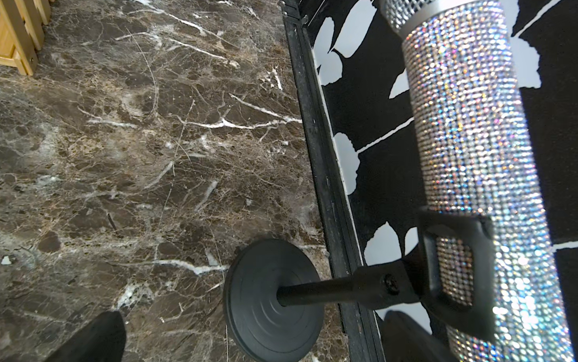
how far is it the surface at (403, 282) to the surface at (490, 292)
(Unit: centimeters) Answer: 4.6 cm
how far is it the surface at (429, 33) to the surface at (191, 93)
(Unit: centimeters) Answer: 28.2 cm
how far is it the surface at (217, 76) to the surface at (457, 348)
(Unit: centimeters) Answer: 35.5 cm
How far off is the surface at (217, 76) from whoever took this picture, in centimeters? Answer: Close to 36.2 cm.
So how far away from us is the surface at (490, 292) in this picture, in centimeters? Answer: It's 11.8 cm away.
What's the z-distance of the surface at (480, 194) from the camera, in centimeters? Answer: About 12.0 cm.
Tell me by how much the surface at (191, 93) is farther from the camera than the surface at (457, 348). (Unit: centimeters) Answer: It's 19.8 cm deeper.
